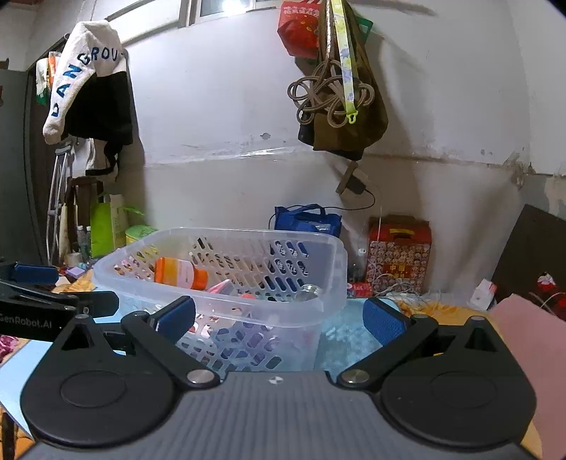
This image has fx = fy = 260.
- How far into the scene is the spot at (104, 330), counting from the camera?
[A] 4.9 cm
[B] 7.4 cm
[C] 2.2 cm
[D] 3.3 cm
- [B]
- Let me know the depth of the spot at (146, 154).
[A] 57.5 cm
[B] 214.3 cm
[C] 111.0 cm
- [C]
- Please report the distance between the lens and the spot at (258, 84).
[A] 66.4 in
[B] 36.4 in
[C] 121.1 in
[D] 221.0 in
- [B]
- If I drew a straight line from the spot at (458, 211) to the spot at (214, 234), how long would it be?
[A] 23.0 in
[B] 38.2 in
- [B]
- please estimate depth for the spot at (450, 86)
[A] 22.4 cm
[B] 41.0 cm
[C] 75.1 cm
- [C]
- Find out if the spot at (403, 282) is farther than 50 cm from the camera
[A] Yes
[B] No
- [A]
